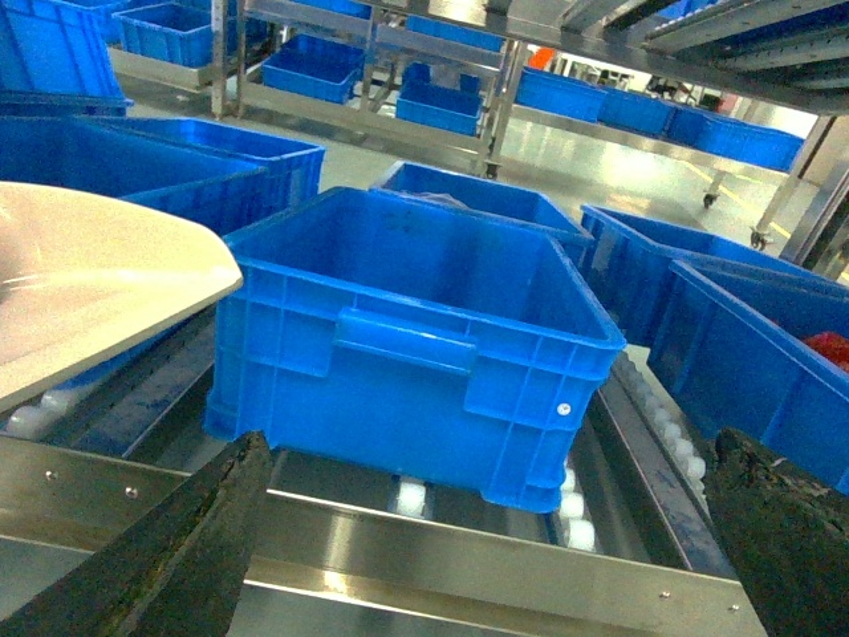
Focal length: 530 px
> Tell me whether the crate at <413, 345> sits left of the fingers. Write 1 for yes and 0 for no.
1
> Along the gripper's forward direction, how far do the fingertips have left to the crate at <413, 345>?
About 9.3 inches.
